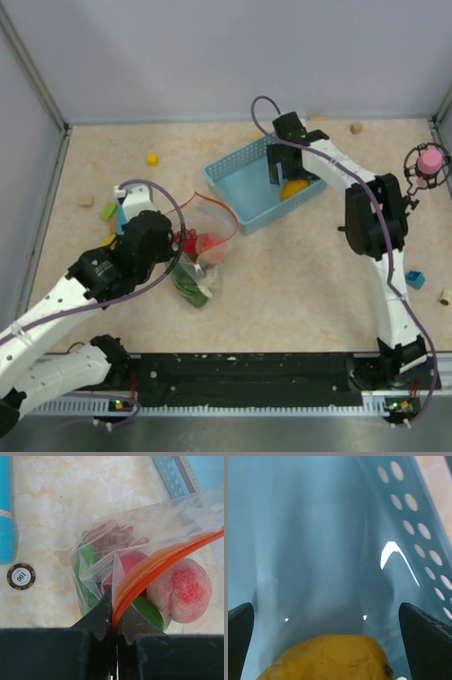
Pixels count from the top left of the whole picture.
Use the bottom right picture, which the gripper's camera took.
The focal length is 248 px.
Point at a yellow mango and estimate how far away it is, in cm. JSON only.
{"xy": [322, 674], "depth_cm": 11.8}
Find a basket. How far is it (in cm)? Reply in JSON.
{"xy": [433, 576], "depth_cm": 13.1}
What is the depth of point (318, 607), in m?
0.158
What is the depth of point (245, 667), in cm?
16.6
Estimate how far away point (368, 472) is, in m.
0.131
